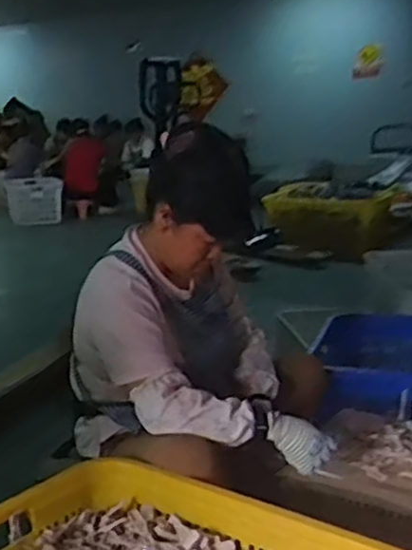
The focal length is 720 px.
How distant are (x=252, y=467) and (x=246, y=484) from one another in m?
0.06

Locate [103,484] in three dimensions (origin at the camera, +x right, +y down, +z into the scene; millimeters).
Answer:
(-193, 401, 1334)

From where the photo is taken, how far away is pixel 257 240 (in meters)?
1.50

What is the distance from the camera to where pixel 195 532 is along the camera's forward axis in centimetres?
120.2

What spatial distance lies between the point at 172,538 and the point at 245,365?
563mm

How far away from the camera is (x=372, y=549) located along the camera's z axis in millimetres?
1074

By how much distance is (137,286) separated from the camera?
4.969ft

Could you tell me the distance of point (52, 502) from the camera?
1.28 m

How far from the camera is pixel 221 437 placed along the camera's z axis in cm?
135.7

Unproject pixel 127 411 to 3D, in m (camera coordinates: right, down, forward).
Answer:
(-0.164, 0.289, 1.511)

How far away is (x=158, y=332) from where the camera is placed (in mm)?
1462

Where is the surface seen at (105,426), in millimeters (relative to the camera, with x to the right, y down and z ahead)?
(-220, 334, 1571)

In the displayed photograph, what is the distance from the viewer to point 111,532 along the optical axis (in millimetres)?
1248

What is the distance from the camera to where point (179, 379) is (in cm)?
143.9
